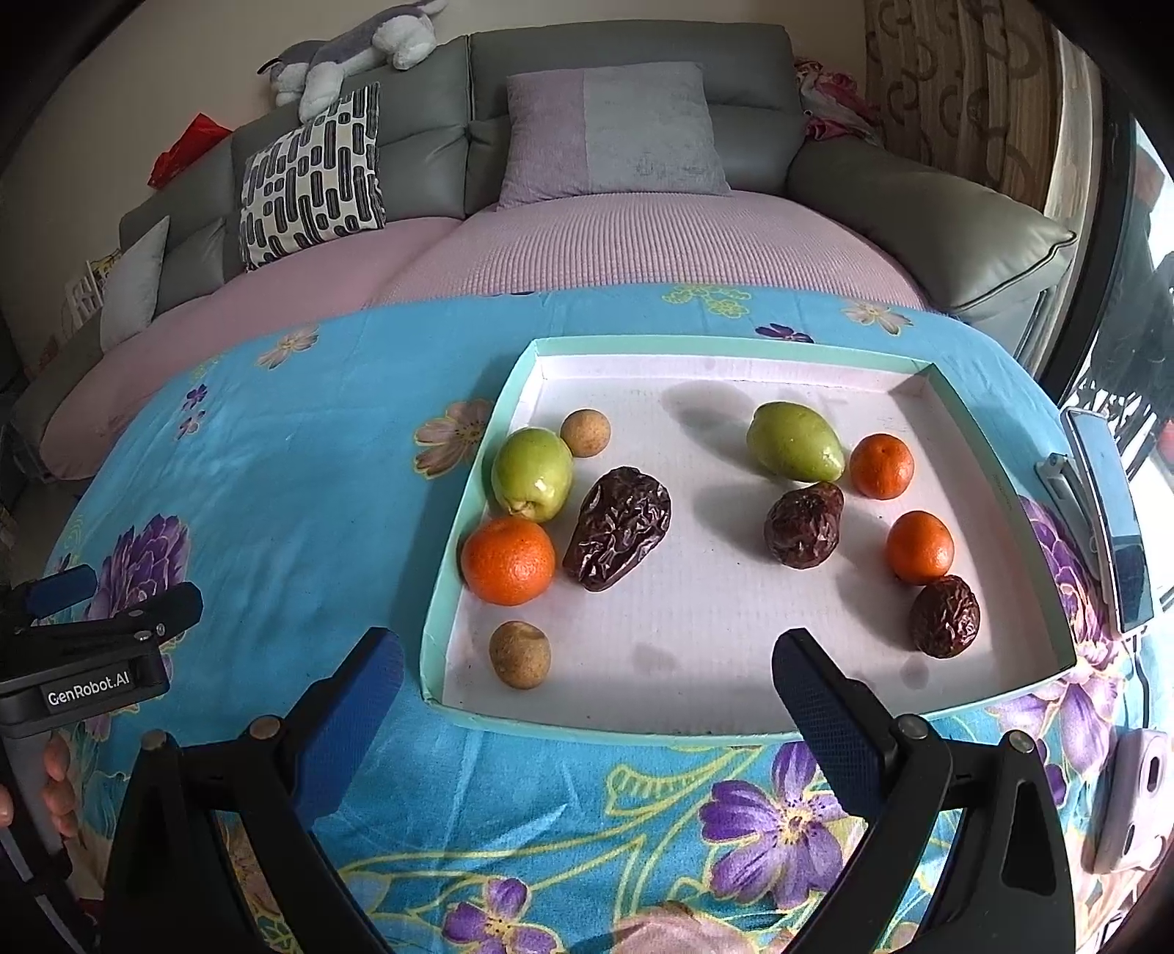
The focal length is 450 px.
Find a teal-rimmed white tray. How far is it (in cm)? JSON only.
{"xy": [469, 506], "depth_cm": 20.1}
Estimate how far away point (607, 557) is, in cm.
18.5
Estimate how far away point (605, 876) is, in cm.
11.8
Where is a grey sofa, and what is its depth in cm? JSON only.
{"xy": [917, 213], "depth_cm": 40.8}
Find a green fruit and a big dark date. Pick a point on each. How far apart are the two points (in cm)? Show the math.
Green fruit: at (530, 475), depth ≈ 19.8 cm
Big dark date: at (618, 528), depth ≈ 18.5 cm
Difference in the image plane ≈ 4.4 cm
Depth difference = 19.8 - 18.5 = 1.3 cm
Straight-line distance = √(difference in the image plane² + depth difference²) = √(4.4² + 1.3²) = 4.6 cm
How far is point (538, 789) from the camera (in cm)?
14.3
